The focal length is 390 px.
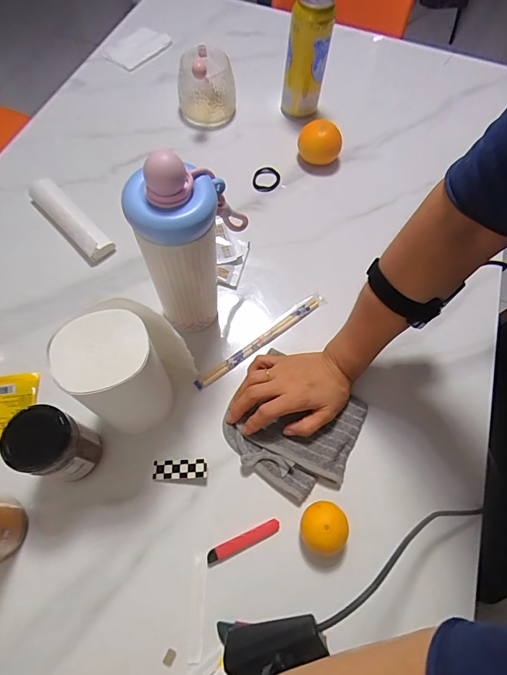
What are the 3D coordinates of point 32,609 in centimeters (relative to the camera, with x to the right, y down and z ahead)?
(-21.3, 26.2, 37.4)

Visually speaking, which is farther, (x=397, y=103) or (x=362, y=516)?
(x=397, y=103)

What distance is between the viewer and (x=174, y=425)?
458mm

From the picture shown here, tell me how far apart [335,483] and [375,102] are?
1.28 metres

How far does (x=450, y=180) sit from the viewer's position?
29.4 centimetres

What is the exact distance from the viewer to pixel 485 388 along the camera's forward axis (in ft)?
1.61

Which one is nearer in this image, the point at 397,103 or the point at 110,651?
the point at 110,651

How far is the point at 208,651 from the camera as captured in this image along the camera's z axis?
0.37 meters

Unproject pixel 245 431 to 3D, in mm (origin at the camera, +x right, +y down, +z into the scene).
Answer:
(-9, 108, 443)

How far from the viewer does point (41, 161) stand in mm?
685

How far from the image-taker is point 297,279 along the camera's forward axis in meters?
0.56

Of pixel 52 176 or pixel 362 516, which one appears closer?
pixel 362 516

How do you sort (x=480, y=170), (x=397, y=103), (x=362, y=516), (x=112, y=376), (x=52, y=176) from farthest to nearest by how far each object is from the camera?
1. (x=397, y=103)
2. (x=52, y=176)
3. (x=362, y=516)
4. (x=112, y=376)
5. (x=480, y=170)

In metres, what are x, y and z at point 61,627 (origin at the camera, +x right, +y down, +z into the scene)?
(-0.182, 0.276, 0.368)

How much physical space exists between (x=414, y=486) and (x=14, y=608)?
1.417ft

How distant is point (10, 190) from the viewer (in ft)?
1.97

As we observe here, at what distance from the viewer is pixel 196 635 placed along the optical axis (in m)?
0.37

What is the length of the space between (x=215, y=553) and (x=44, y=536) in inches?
7.07

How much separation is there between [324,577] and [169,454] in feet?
0.68

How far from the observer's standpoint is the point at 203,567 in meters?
0.39

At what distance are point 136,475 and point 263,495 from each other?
0.14 m

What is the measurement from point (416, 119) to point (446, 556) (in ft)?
2.31

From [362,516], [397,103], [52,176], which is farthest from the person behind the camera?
[397,103]
